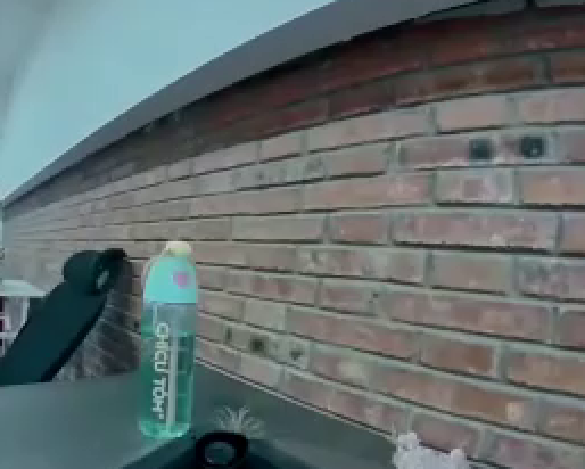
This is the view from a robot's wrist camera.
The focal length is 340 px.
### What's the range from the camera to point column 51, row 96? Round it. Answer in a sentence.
The range from the camera to point column 51, row 96 is 168cm.

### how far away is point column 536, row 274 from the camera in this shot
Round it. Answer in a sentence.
Relative to the camera, point column 536, row 274 sits at a depth of 44cm.

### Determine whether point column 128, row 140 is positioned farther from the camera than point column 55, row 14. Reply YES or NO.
NO

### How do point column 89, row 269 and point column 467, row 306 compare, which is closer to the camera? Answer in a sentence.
The nearer to the camera, of point column 89, row 269 and point column 467, row 306, is point column 467, row 306.

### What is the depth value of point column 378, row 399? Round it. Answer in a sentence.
The distance between the camera and point column 378, row 399 comes out to 53cm.

